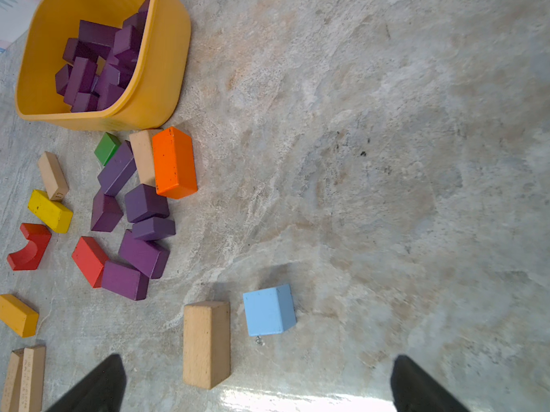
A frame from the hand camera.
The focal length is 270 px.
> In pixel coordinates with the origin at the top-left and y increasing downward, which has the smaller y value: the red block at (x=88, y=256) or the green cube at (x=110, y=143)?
The green cube.
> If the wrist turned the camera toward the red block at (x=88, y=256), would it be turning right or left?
Left.
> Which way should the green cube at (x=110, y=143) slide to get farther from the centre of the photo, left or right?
Left.
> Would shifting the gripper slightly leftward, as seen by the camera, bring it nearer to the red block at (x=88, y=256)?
Yes.
